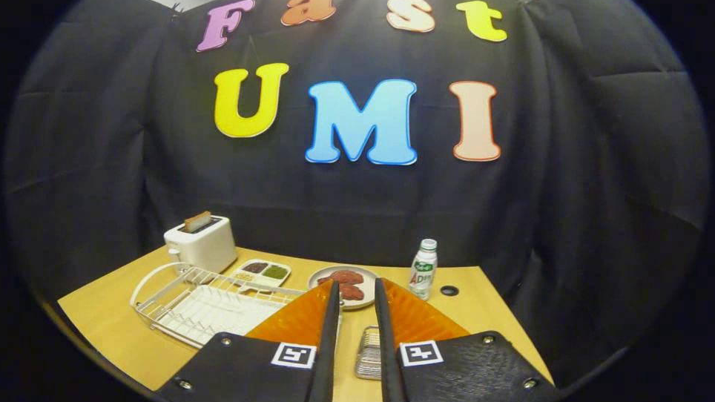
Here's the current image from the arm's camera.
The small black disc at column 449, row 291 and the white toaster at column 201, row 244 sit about 69.8cm from each other.
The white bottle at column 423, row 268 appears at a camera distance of 52.1cm.
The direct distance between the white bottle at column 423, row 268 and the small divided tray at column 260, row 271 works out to 45.9cm.
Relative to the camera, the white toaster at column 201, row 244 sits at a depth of 55.9cm.
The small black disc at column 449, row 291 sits 60.4cm from the camera.
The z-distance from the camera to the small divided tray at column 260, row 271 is 65.3cm.
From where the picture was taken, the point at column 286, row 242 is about 82.4cm away.
